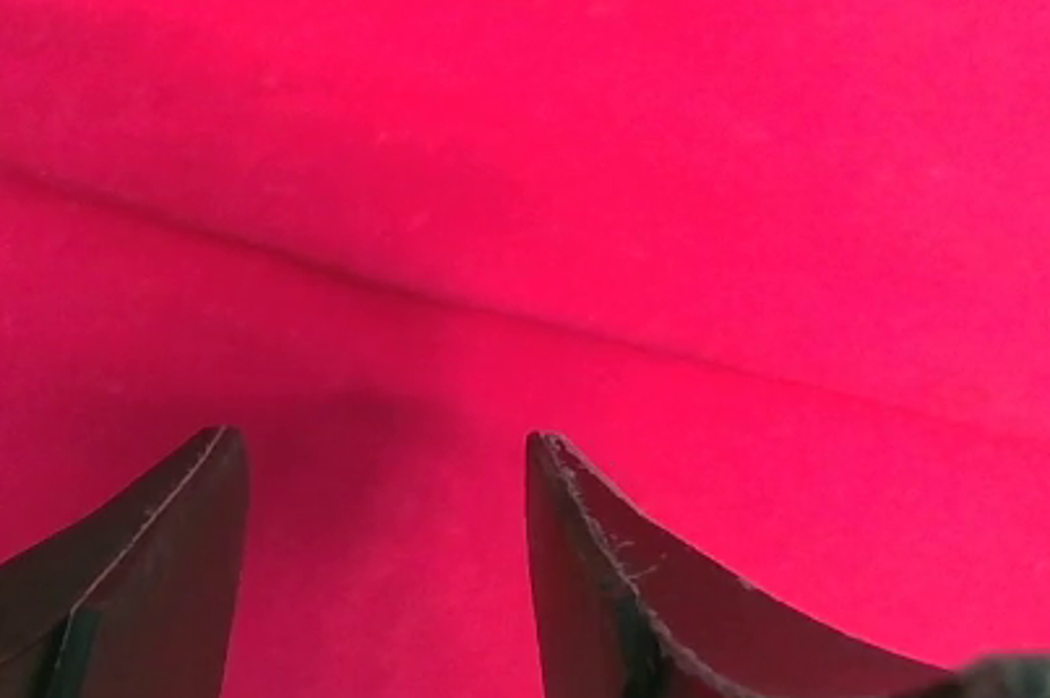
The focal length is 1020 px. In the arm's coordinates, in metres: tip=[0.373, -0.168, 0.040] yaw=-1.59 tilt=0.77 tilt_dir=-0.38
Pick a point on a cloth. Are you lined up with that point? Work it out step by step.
Cloth: at (384, 63)
Spot straight below the gripper: (339, 412)
Gap right in the image: about 0.007 m
Gap up in the image: about 0.057 m
Image right, in the arm's axes = (cos(yaw), sin(yaw)) = (cos(-1.59), sin(-1.59)) = (-0.019, -1.000)
Image up, in the arm's axes = (-sin(yaw), cos(yaw)) = (1.000, -0.019)
Move = gap right * image right + gap up * image up = 0.007 * (-0.019, -1.000) + 0.057 * (1.000, -0.019) = (0.057, -0.008) m
New position = tip + move = (0.373, -0.168) + (0.057, -0.008) = (0.430, -0.176) m
Distance to move = sqrt(0.057^2 + (-0.008)^2) = 0.058 m
Lined up (within 0.02 m)? 0.058 >= 0.02, so no
